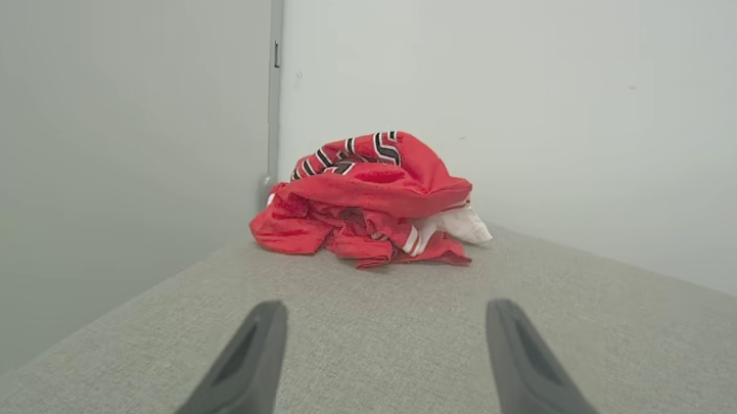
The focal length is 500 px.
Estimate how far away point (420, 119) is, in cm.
78.5
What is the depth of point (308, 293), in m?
0.383
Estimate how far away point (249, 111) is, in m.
0.810
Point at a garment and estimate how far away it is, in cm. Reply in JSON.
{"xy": [366, 197], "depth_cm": 40.4}
